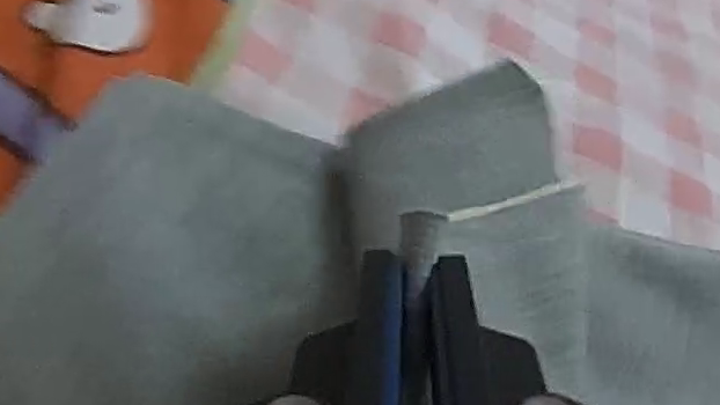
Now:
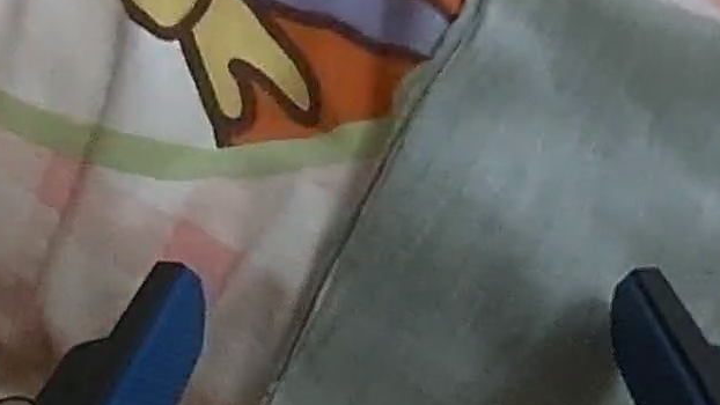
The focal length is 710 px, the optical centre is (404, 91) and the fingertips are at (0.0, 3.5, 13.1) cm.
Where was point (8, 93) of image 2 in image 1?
out of view
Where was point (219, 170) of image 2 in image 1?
out of view
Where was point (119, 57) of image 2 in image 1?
out of view
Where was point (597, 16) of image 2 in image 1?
[199, 140]
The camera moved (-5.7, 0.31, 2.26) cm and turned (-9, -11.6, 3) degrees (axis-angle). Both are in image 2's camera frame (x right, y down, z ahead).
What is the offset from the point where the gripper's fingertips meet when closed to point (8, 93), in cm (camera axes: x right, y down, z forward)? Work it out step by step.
Match in image 1: out of view, so can't triangulate
Depth ≈ 13.9 cm
Right of the camera ≈ -8.7 cm
Down from the camera ≈ 0.0 cm
Offset = (right, down, depth) - fingertips = (-8.7, 0.0, 13.9) - (0.0, 3.5, 13.1) = (-8.7, -3.5, 0.8) cm
Would the fingertips close on that exact spot? no
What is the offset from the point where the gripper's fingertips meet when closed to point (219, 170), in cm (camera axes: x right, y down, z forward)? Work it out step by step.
Match in image 1: out of view, so can't triangulate
Depth ≈ 13.9 cm
Right of the camera = (x - centre x) · depth / focal length = (219 - 404) · 13.9 / 710 = -3.6 cm
Down from the camera = (y - centre y) · depth / focal length = (170 - 91) · 13.9 / 710 = 1.5 cm
Offset = (right, down, depth) - fingertips = (-3.6, 1.5, 13.9) - (0.0, 3.5, 13.1) = (-3.6, -2.0, 0.8) cm
Would the fingertips close on that exact spot? maybe
